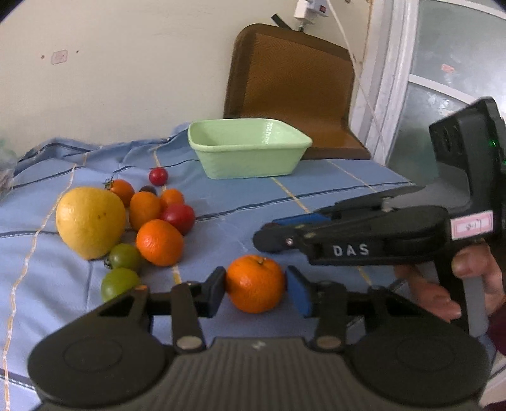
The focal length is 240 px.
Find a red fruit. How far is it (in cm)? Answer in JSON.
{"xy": [180, 216], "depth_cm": 19.9}
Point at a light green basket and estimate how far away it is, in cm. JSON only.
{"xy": [231, 147], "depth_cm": 27.9}
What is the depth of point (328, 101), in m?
0.545
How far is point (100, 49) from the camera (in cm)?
26.4
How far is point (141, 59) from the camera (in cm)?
31.9
